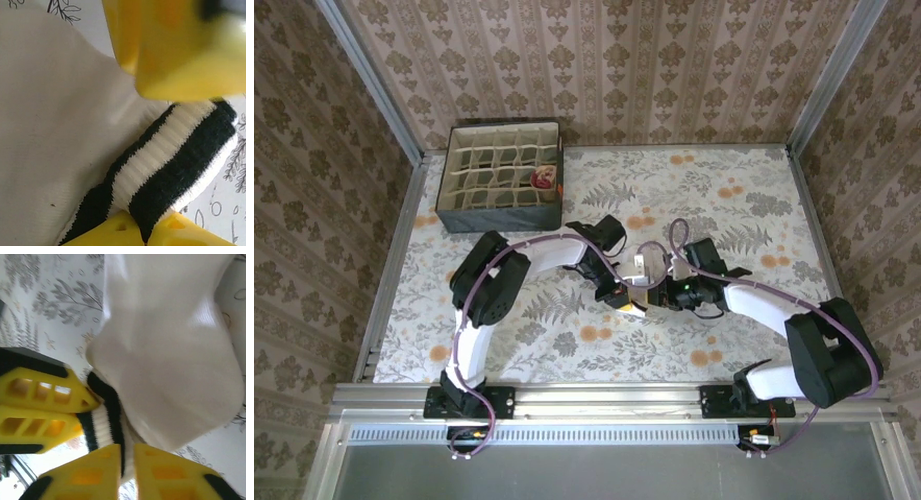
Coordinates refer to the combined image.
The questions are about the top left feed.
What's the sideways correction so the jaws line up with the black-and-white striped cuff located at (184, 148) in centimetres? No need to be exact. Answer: Right: 1 cm.
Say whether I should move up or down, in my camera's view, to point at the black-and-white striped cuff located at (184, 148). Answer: Up.
